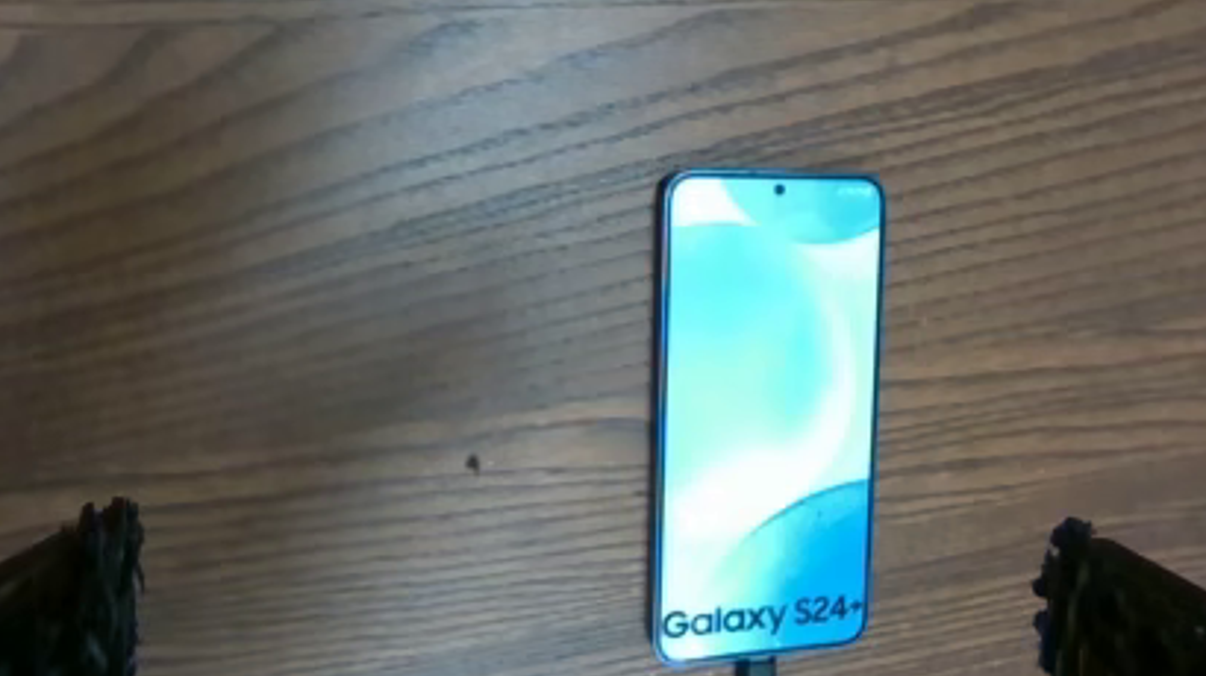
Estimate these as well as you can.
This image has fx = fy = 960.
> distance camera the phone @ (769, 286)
30.3 cm
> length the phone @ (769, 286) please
15.6 cm
